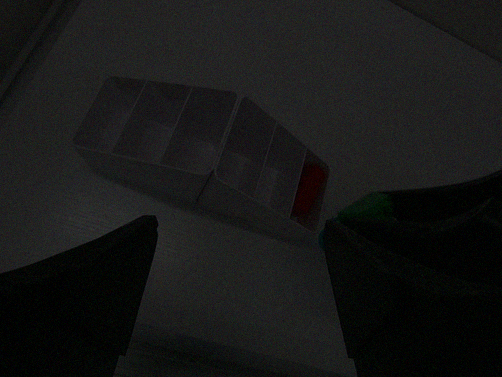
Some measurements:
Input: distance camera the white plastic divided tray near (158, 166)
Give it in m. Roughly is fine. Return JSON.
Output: {"answer_m": 0.29}
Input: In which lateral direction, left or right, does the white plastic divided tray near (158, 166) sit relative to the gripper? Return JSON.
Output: {"answer": "left"}
